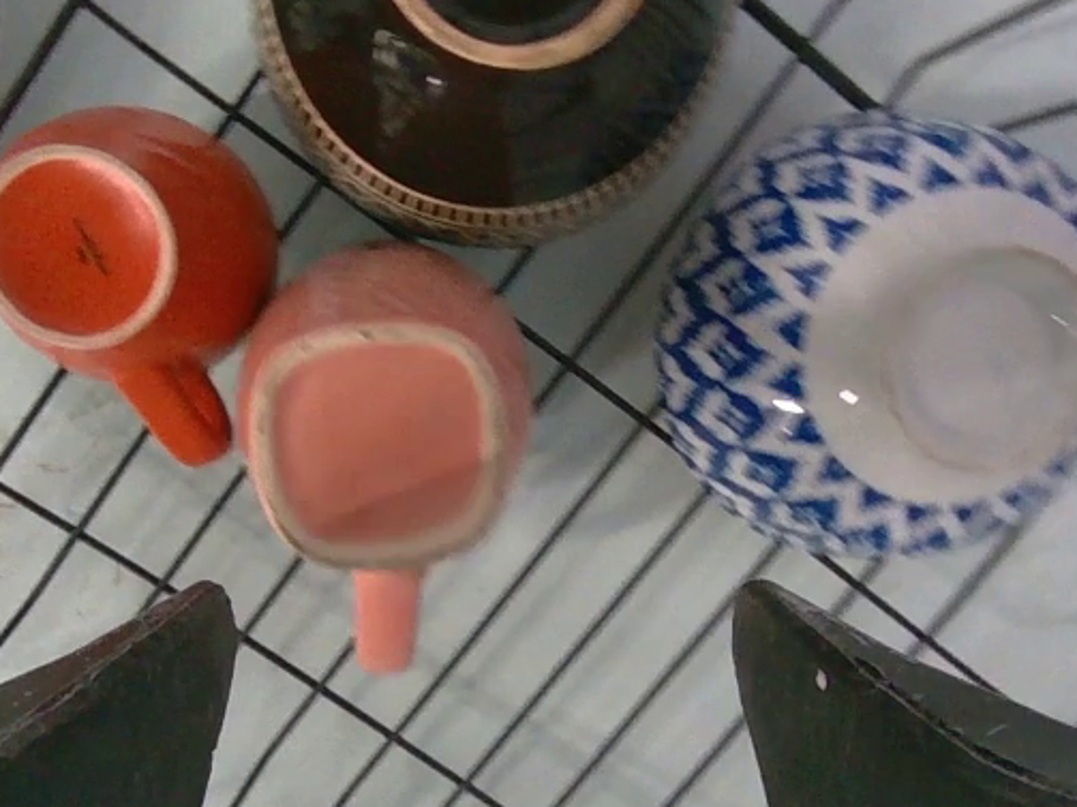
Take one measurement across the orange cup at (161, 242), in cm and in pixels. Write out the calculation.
Real size ~ 6.1 cm
Endpoints: (65, 367), (232, 152)
Size in pixels = sqrt((232 - 65)**2 + (367 - 152)**2) = 272 px
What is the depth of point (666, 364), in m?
0.239
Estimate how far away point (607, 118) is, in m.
0.187
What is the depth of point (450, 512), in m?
0.161
